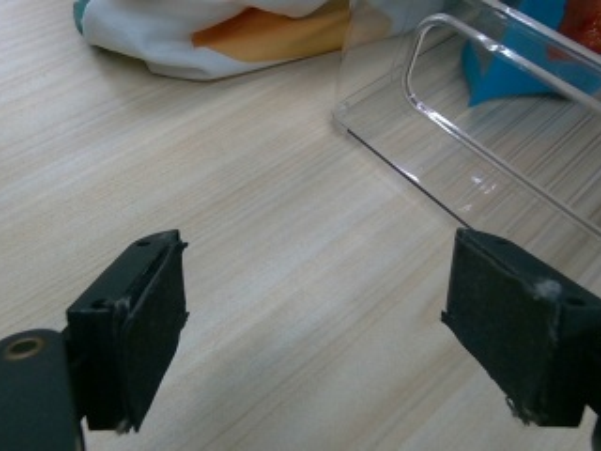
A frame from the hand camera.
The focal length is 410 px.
Prompt: Which is closer to where the photo was taken from, pixel (519, 297) or the tray at (451, 121)? Format: JSON
Response: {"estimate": "pixel (519, 297)"}

Prompt: need distance pixel (519, 297) to the tray at (451, 121)
(Unit: mm) Format: JSON
Response: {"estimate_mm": 145}

Prompt: Measured from the camera, is pixel (10, 292) farther than pixel (113, 74)? Format: JSON
Response: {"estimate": false}

Prompt: When you look at this photo, can you tell me which of the two, pixel (384, 425) or pixel (594, 348), is positioned farther away from the camera that took it? Format: JSON
Response: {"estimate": "pixel (384, 425)"}

Prompt: I'd like the distance from the camera to pixel (109, 111). (Unit: mm) Format: JSON
Response: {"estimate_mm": 187}

Prompt: How far away from the viewer does pixel (425, 198) sit in mm? Format: JSON
Response: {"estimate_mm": 174}

Prompt: Calculate the distance from pixel (113, 74) to pixel (594, 348). (Unit: mm) Format: JSON
Response: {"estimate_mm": 217}

